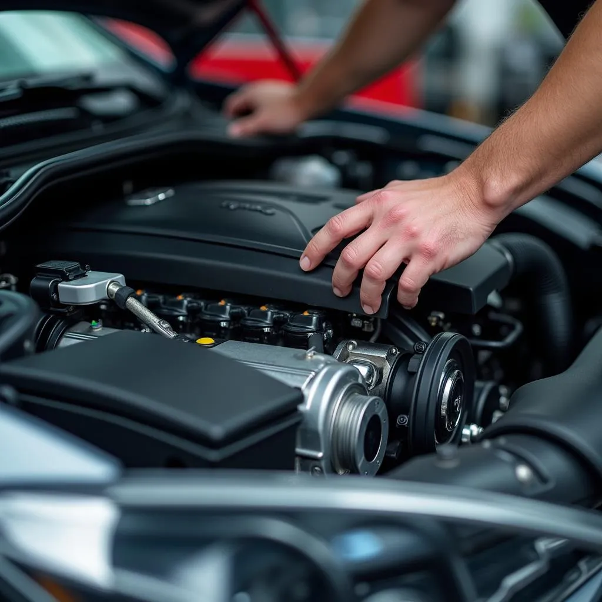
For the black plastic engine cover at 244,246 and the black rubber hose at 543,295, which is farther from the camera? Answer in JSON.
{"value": "black rubber hose"}
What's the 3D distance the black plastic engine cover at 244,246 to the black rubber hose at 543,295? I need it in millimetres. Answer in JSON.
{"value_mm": 357}
